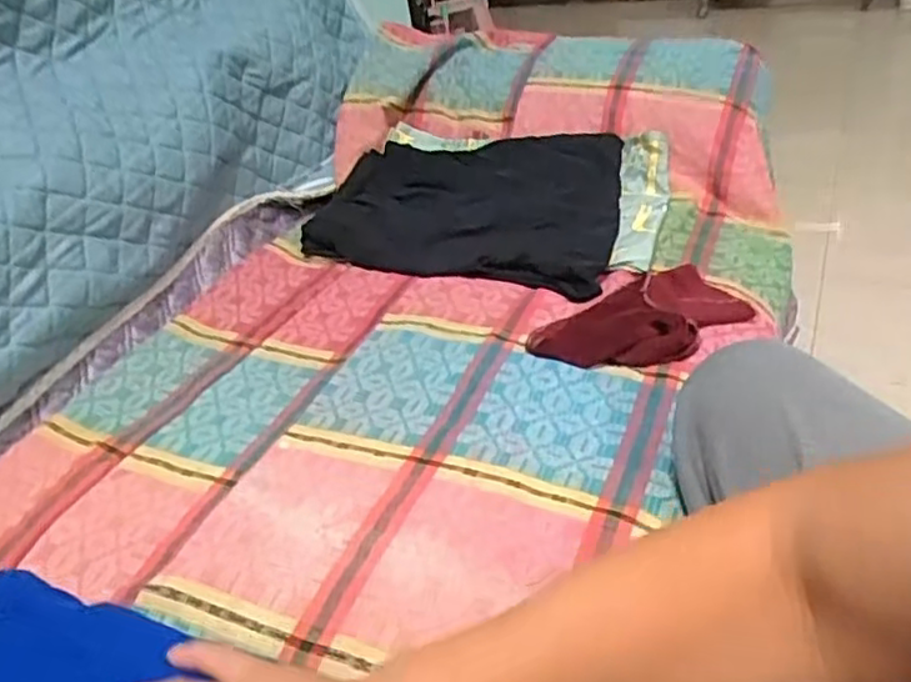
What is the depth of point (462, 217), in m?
0.929
